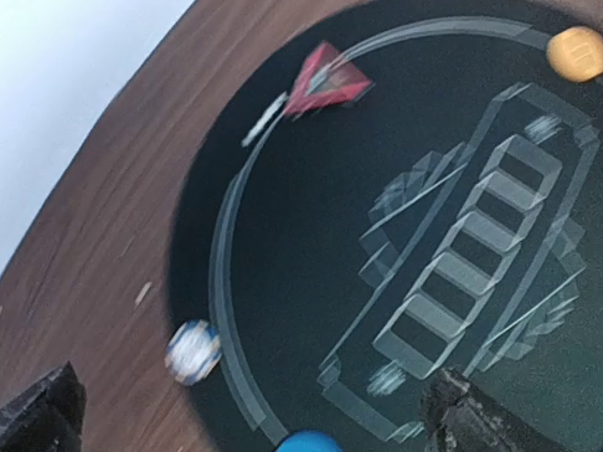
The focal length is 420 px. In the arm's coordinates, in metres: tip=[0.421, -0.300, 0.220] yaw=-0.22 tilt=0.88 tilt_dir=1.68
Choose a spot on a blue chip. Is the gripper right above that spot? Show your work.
Blue chip: at (307, 448)
Where the gripper would land: (358, 361)
Error right in the picture ≈ -0.037 m
Error up in the picture ≈ -0.065 m
Picture right, in the arm's axes = (cos(yaw), sin(yaw)) = (cos(-0.22), sin(-0.22)) = (0.976, -0.218)
Picture up, in the arm's axes = (-sin(yaw), cos(yaw)) = (0.218, 0.976)
Move = error right × picture right + error up × picture up = -0.037 × (0.976, -0.218) + (-0.065) × (0.218, 0.976) = (-0.050, -0.055) m
Goal = tip + move = (0.421, -0.300) + (-0.050, -0.055) = (0.371, -0.355) m
Distance to move = √((-0.050)² + (-0.055)²) = 0.074 m
Lined up (within 0.02 m)? 0.074 ≥ 0.02, so no
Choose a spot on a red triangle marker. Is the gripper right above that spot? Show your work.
Red triangle marker: at (324, 85)
Where the gripper would land: (358, 361)
Error right in the picture ≈ -0.008 m
Error up in the picture ≈ 0.214 m
Picture right, in the arm's axes = (cos(yaw), sin(yaw)) = (cos(-0.22), sin(-0.22)) = (0.976, -0.218)
Picture up, in the arm's axes = (-sin(yaw), cos(yaw)) = (0.218, 0.976)
Move = error right × picture right + error up × picture up = -0.008 × (0.976, -0.218) + 0.214 × (0.218, 0.976) = (0.039, 0.211) m
Goal = tip + move = (0.421, -0.300) + (0.039, 0.211) = (0.460, -0.089) m
Distance to move = √(0.039² + 0.211²) = 0.215 m
Lined up (within 0.02 m)? 0.215 ≥ 0.02, so no
